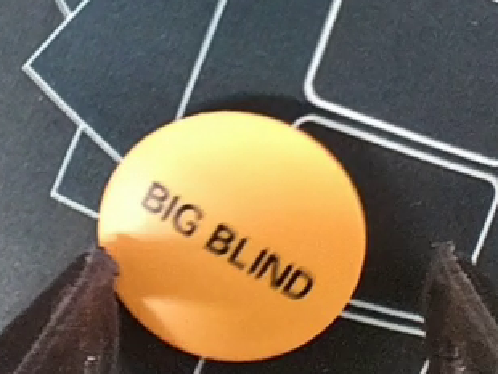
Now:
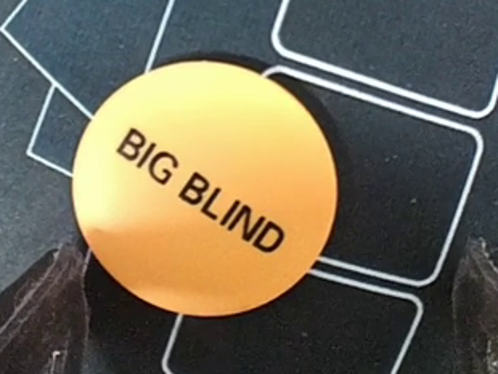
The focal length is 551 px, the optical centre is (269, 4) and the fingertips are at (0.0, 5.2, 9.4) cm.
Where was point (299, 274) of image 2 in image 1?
[329, 319]
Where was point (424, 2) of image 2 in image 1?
[452, 54]
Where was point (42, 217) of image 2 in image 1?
[66, 258]
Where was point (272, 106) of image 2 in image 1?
[302, 158]
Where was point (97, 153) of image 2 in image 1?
[124, 197]
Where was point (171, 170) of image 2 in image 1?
[195, 222]
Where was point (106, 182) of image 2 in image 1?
[132, 227]
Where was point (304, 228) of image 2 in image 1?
[333, 274]
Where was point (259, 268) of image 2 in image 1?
[287, 314]
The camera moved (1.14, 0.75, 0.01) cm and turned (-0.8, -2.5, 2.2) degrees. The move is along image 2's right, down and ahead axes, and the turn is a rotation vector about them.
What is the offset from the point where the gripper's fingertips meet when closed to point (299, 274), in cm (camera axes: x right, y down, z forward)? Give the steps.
In image 1: (329, 319)
Lens distortion: noticeable, but triangulation still works here
With the camera's turn undone = (329, 319) rotated by (0.8, 2.5, -2.2) degrees = (365, 308)
Disparity in x = 365 − 299 = 66 px
Pixels from centre = 365 − 269 = 96 px
Depth = (focal length × move right − pixels from centre × move ahead) ÷ disparity = (551 × 1.14 − 96 × 0.01) ÷ 66 = (628.14 − 0.96) ÷ 66 = 627.18 ÷ 66 = 9.5 cm
Right of the camera ≈ 0.6 cm
Down from the camera ≈ 5.1 cm
From the fingertips = (right, down, depth) − fingertips = (0.6, 5.1, 9.5) − (0.0, 5.2, 9.4) = (0.6, -0.1, 0.1) cm
Would closing now pinch that exact spot? yes
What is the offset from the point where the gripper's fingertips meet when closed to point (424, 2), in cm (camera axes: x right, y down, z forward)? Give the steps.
In image 1: (452, 54)
Lens distortion: small
With the camera's turn undone = (452, 54) rotated by (0.8, 2.5, -2.2) degrees = (481, 39)
Disparity in x = 481 − 424 = 57 px
Pixels from centre = 481 − 269 = 212 px
Depth = (focal length × move right − pixels from centre × move ahead) ÷ disparity = (551 × 1.14 − 212 × 0.01) ÷ 57 = (628.14 − 2.12) ÷ 57 = 626.02 ÷ 57 = 11.0 cm
Right of the camera = (x − centre x) × depth ÷ focal length = (424 − 269) × 11.0 ÷ 551 = 3.1 cm
Down from the camera = (y − centre y) × depth ÷ focal length = (2 − 4) × 11.0 ÷ 551 = 0.0 cm
From the fingertips = (right, down, depth) − fingertips = (3.1, 0.0, 11.0) − (0.0, 5.2, 9.4) = (3.1, -5.2, 1.6) cm
Would closing now pinch that exact spot? no
